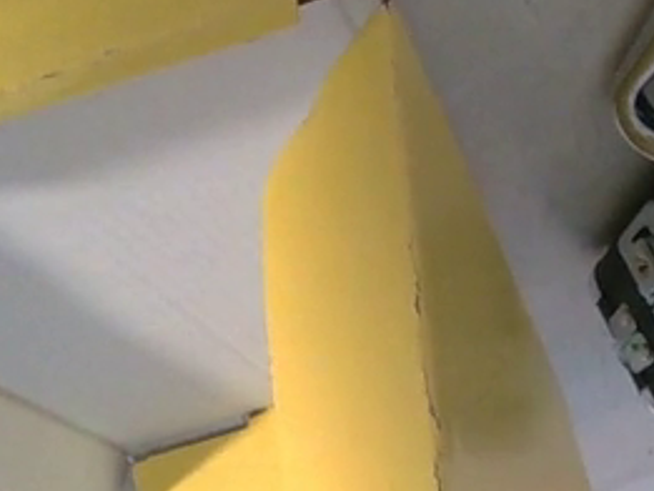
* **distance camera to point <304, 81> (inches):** 6.8
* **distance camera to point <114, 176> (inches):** 7.7
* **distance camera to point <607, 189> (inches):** 11.8
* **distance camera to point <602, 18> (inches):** 8.9
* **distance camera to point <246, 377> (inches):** 11.3
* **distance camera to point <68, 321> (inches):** 9.6
